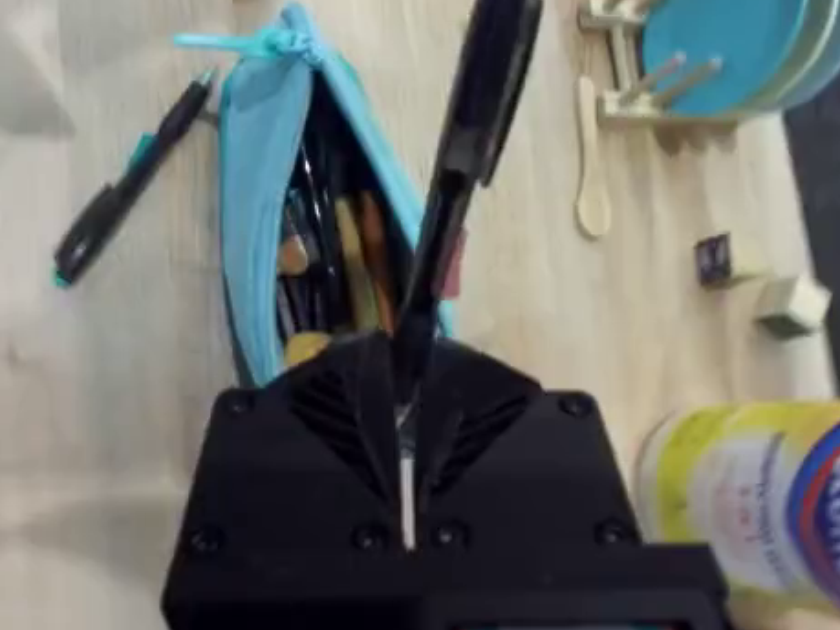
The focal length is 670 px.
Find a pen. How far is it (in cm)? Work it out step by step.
Pixel: (97, 222)
Edge pixels: (57, 279), (205, 72)
Span in pixels = √((205 − 57)² + (279 − 72)²) = 254 px
True span ≈ 13.7 cm
Depth = focal length × true span ÷ span in pixels = 670 × 13.7 ÷ 254 = 36.1 cm
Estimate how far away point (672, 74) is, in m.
0.427
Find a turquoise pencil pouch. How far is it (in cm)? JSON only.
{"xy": [293, 79], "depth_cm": 28.7}
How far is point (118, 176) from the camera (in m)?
0.350
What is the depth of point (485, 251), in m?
0.413
